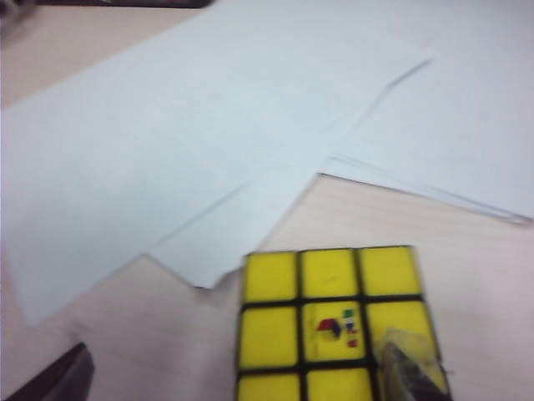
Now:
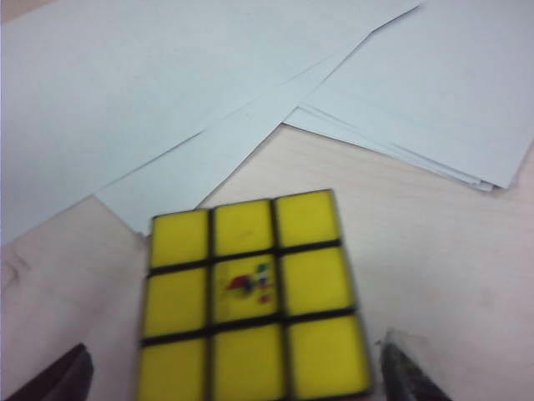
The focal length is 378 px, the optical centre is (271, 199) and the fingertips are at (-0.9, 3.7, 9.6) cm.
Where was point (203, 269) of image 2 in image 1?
[293, 309]
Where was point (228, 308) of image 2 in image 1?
[318, 349]
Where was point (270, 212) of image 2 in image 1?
[354, 261]
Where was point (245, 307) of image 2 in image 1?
[334, 350]
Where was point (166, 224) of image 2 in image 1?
[258, 262]
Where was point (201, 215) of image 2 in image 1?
[290, 257]
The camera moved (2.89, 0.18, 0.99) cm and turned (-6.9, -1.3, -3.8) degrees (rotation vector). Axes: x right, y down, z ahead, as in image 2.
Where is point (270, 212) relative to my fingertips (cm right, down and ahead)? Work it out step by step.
In image 1: (354, 261)
Lens distortion: small
Corrected for the turn = (354, 261) rotated by (6.9, 1.3, 3.8) degrees = (359, 221)
Shift in x = 359 - 270 = 89 px
Pixels from centre = 359 - 271 = 88 px
Depth = (focal length · move right - pixels from centre · move ahead) / shift = (378 · 2.89 - 88 · 0.99) / 89 = (1092.42 - 87.12) / 89 = 1005.3 / 89 = 11.3 cm
Right of the camera = (x - centre x) · depth / focal length = (270 - 271) · 11.3 / 378 = 0.0 cm
Down from the camera = (y - centre y) · depth / focal length = (212 - 199) · 11.3 / 378 = 0.4 cm
From the fingertips = (right, down, depth) - fingertips = (0.0, 0.4, 11.3) - (-0.9, 3.7, 9.6) = (0.9, -3.3, 1.7) cm
If I closed now, would that point be between the fingertips? no
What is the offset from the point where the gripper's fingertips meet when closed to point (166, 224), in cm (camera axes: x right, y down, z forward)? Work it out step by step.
In image 1: (258, 262)
Lens distortion: small
Corrected for the turn = (258, 262) rotated by (6.9, 1.3, 3.8) degrees = (264, 215)
Shift in x = 264 - 166 = 98 px
Pixels from centre = 264 - 271 = -7 px
Depth = (focal length · move right - pixels from centre · move ahead) / shift = (378 · 2.89 - (-7) · 0.99) / 98 = (1092.42 - (-6.93)) / 98 = 1099.35 / 98 = 11.2 cm
Right of the camera = (x - centre x) · depth / focal length = (166 - 271) · 11.2 / 378 = -3.1 cm
Down from the camera = (y - centre y) · depth / focal length = (224 - 199) · 11.2 / 378 = 0.7 cm
From the fingertips = (right, down, depth) - fingertips = (-3.1, 0.7, 11.2) - (-0.9, 3.7, 9.6) = (-2.2, -3.0, 1.6) cm
If I closed now, would that point be between the fingertips? no
